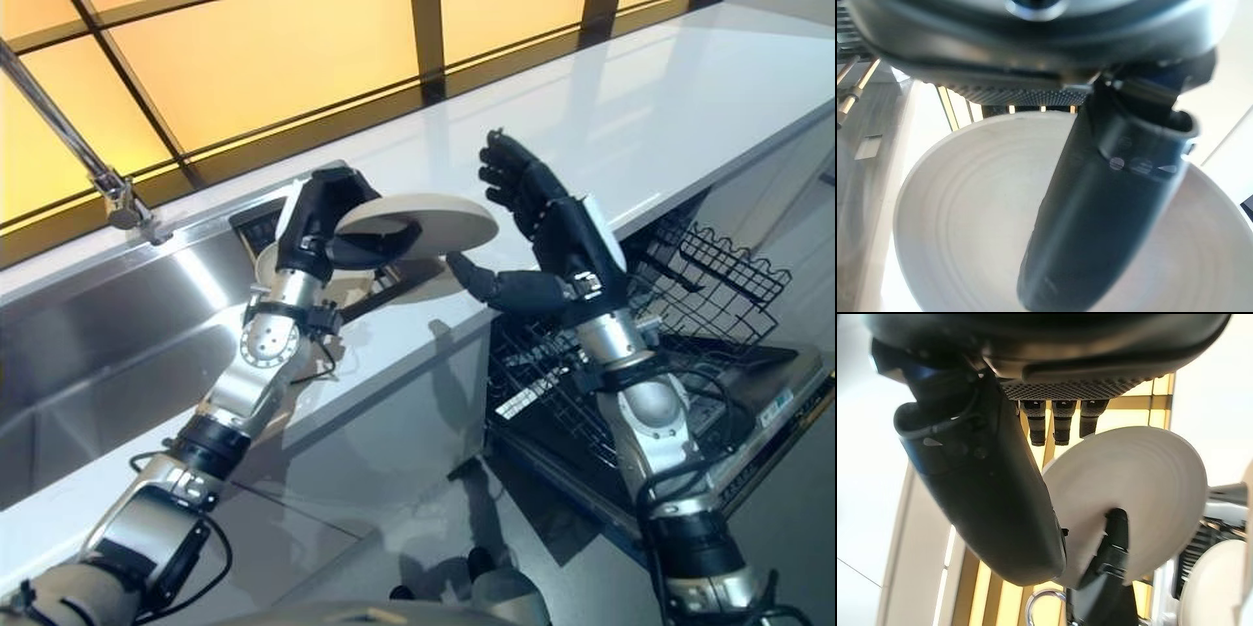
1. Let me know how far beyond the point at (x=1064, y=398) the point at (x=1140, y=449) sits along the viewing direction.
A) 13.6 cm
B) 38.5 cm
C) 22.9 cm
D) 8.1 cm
D)
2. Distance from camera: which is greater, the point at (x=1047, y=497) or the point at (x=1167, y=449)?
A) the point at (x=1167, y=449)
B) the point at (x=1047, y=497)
A)
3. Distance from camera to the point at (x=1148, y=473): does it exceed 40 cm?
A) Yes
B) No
B)
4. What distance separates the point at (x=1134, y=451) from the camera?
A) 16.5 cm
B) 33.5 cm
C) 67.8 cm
A)
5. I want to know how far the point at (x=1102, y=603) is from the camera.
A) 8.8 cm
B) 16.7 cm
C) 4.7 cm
B)
